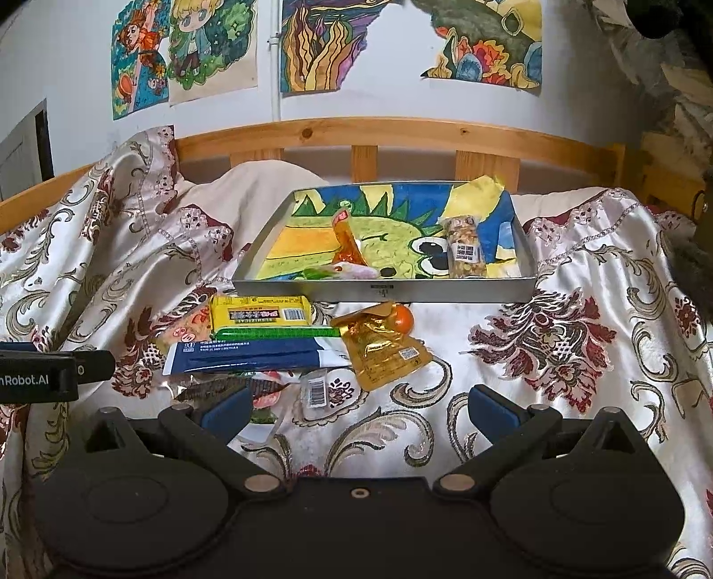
distance camera to the spot at (101, 363):
14.9 cm
gold pouch (x, y):
(386, 352)
